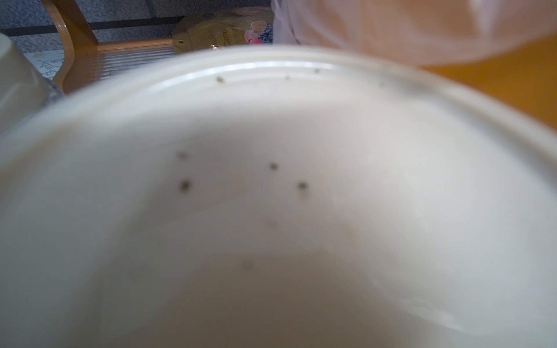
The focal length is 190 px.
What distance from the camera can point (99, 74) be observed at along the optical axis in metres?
0.289

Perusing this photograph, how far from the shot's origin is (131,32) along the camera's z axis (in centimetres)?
40.4

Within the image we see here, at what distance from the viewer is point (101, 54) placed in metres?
0.313

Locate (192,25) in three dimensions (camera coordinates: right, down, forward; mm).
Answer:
(-153, -237, 336)

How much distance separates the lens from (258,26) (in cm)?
30.7

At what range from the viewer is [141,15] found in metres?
0.396

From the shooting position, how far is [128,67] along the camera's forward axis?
317 millimetres

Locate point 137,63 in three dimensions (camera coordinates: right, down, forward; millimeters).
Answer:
(-241, -172, 327)

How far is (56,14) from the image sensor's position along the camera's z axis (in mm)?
231

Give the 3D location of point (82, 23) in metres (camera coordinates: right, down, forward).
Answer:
(-0.288, -0.201, 0.282)

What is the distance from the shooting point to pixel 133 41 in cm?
32.9

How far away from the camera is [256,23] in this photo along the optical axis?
12.37 inches
